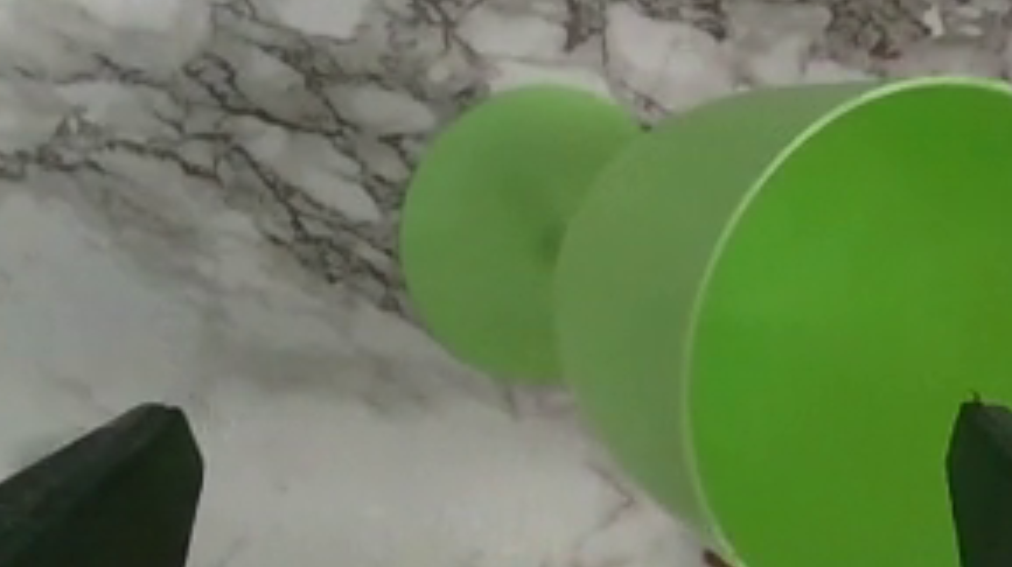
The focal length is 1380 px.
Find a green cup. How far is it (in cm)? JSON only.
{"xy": [775, 281], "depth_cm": 26.1}
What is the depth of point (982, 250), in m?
0.23
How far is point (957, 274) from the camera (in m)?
0.24
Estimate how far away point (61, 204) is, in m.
0.30
